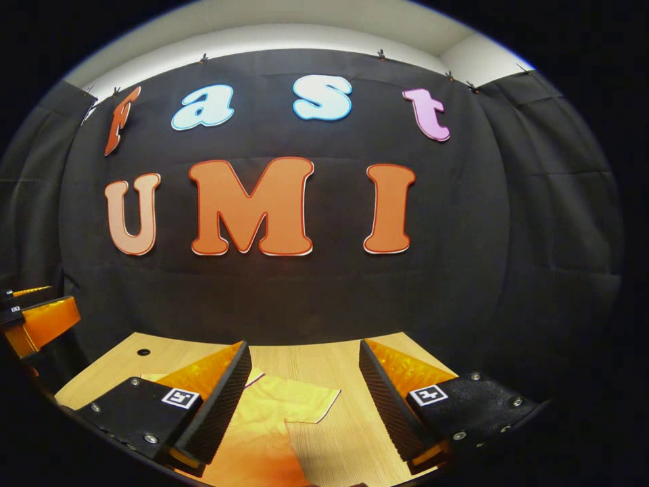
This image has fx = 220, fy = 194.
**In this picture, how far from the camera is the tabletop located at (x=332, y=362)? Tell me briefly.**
It's roughly 56.5cm from the lens.

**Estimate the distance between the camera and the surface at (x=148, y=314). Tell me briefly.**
55.4cm from the camera.

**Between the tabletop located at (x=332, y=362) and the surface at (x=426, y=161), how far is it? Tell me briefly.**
~80.6cm

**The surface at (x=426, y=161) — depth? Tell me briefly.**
Roughly 65.6cm from the viewpoint.

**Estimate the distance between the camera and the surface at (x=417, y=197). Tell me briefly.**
Somewhere near 66.9cm.

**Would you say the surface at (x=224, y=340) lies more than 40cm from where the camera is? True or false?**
true

